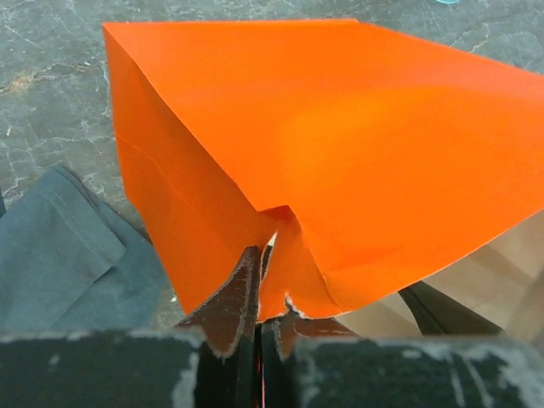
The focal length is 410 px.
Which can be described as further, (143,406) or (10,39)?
(10,39)

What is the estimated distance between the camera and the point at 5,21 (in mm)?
300

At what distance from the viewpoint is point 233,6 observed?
38.2cm

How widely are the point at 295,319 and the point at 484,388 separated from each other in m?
0.056

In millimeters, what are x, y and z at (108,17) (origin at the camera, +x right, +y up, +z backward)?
(-135, 153, -332)

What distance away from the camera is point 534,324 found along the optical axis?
82mm

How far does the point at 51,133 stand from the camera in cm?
30.4

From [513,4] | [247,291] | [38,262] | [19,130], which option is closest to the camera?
[247,291]

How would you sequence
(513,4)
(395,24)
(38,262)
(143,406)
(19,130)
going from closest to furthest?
(143,406), (38,262), (19,130), (395,24), (513,4)

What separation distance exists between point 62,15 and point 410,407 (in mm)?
374

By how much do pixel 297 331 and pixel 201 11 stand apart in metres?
0.359

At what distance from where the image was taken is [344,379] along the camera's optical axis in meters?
0.031

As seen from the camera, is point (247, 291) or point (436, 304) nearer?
point (247, 291)

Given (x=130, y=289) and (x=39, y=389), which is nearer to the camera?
(x=39, y=389)

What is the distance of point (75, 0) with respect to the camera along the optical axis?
32.3 centimetres

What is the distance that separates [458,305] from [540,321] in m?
0.146

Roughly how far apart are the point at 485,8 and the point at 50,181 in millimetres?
564

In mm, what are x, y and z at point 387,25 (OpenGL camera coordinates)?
(131, 201, -463)

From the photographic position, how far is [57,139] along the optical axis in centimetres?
30.5

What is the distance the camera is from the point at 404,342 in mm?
34

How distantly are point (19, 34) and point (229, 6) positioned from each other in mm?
179

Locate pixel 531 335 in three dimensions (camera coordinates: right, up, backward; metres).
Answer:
(0.052, -0.026, -0.081)

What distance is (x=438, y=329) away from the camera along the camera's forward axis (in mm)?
189
